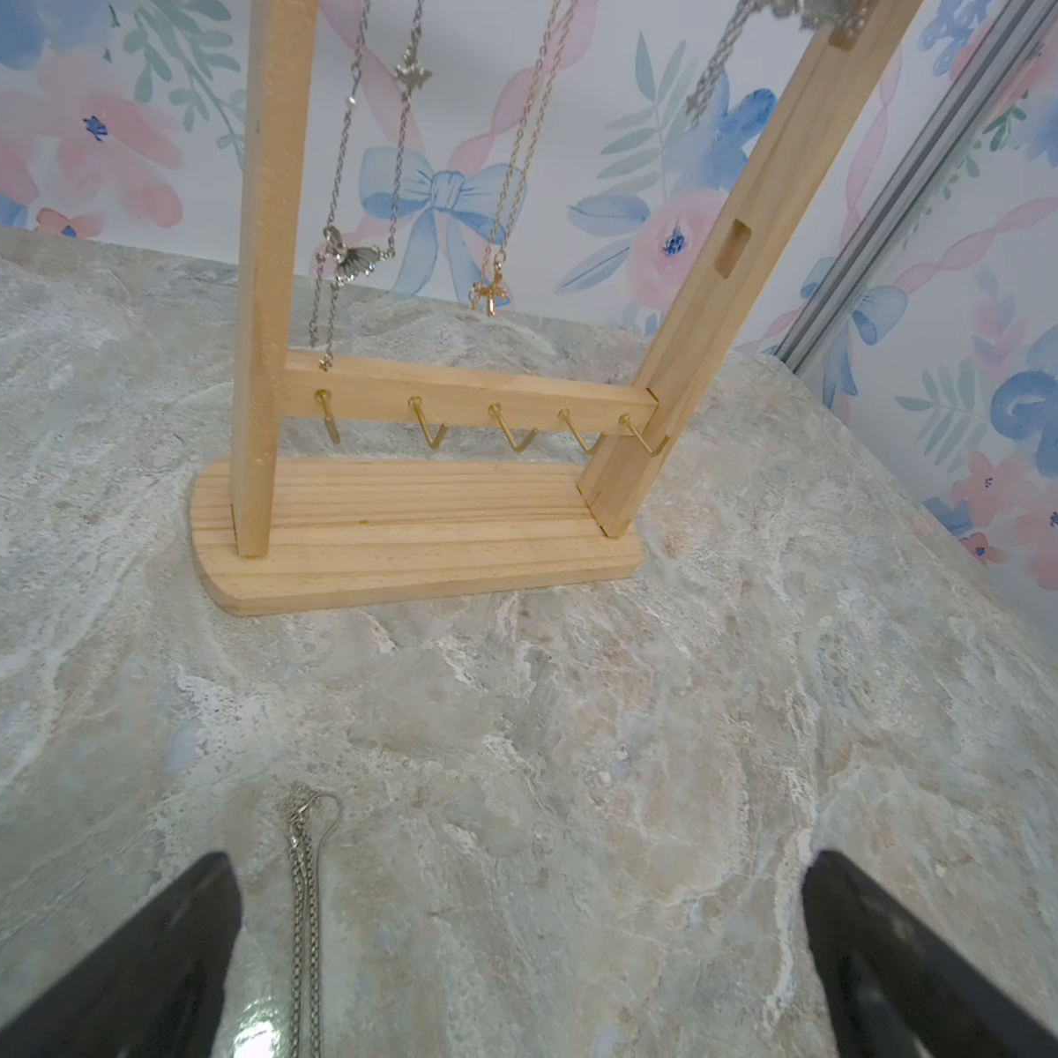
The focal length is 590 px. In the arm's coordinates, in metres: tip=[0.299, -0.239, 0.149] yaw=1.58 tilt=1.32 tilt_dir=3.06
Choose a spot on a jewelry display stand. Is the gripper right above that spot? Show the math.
Jewelry display stand: pixel (425, 530)
Where the gripper would land: (373, 1047)
Offset right in the image: about -0.013 m, ignoring height (the point only appears right of the landing spot because of the viewpoint)
Offset up in the image: about 0.200 m
Image right, in the arm's axes = (cos(yaw), sin(yaw)) = (cos(1.58), sin(1.58)) = (-0.009, 1.000)
Image up, in the arm's axes = (-sin(yaw), cos(yaw)) = (-1.000, -0.009)
Move = offset right * image right + offset up * image up = -0.013 * (-0.009, 1.000) + 0.200 * (-1.000, -0.009) = (-0.200, -0.015) m
Target = tip + move = (0.299, -0.239) + (-0.200, -0.015) = (0.099, -0.254) m
Distance to move = sqrt((-0.200)^2 + (-0.015)^2) = 0.201 m
Lined up (within 0.02 m)? 0.201 >= 0.02, so no
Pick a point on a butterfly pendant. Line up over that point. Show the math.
Butterfly pendant: pixel (353, 261)
Where the gripper would land: (373, 1047)
Offset right in the image: about -0.066 m
Offset up in the image: about 0.182 m
Image right, in the arm's axes = (cos(yaw), sin(yaw)) = (cos(1.58), sin(1.58)) = (-0.009, 1.000)
Image up, in the arm's axes = (-sin(yaw), cos(yaw)) = (-1.000, -0.009)
Move = offset right * image right + offset up * image up = -0.066 * (-0.009, 1.000) + 0.182 * (-1.000, -0.009) = (-0.181, -0.068) m
Target = tip + move = (0.299, -0.239) + (-0.181, -0.068) = (0.118, -0.307) m
Distance to move = sqrt((-0.181)^2 + (-0.068)^2) = 0.193 m
Already lined up (within 0.02 m)? 0.193 >= 0.02, so no
